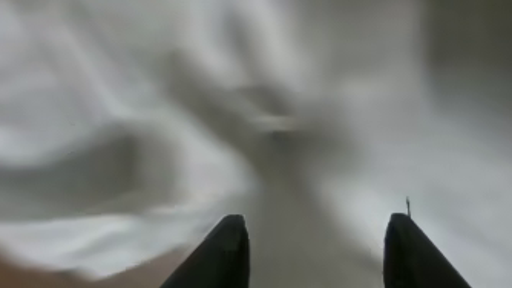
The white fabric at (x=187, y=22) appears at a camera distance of 0.141m.
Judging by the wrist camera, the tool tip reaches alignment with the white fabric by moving up.
